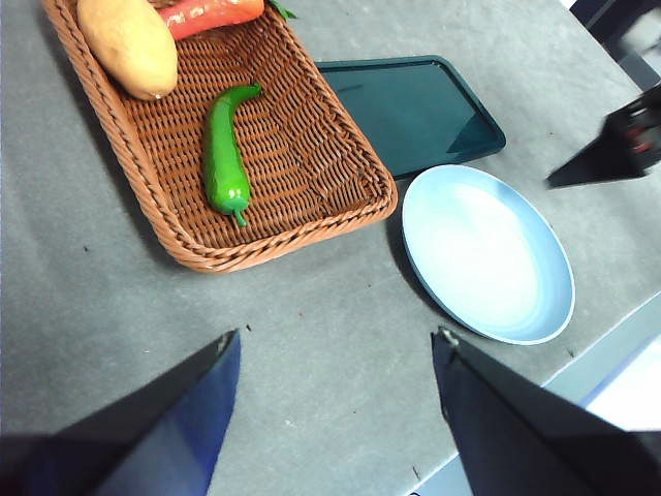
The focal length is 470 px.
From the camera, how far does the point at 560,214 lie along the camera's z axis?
0.57 metres

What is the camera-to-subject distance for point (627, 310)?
53.2 cm

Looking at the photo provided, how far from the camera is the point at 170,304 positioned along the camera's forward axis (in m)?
0.33

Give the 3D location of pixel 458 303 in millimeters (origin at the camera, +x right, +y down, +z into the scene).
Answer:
(111, 50, 434)

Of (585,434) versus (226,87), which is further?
(226,87)

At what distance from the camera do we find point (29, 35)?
395mm

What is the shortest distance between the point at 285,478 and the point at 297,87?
0.32m

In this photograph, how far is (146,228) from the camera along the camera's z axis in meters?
0.35

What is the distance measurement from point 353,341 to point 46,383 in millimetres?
206

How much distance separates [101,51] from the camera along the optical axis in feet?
1.14

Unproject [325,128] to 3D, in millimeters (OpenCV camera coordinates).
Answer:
(-11, -106, 412)

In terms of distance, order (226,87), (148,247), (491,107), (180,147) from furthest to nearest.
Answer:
(491,107) → (226,87) → (180,147) → (148,247)

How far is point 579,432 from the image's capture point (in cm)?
7.6

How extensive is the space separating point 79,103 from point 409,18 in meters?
0.47

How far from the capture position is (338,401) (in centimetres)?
34.2

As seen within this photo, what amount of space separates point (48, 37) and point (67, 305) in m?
0.25

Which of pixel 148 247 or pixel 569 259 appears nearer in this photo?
pixel 148 247

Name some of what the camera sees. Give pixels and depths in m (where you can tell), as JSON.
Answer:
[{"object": "pepper", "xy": [225, 155], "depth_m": 0.360}, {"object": "basket", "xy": [341, 212]}]
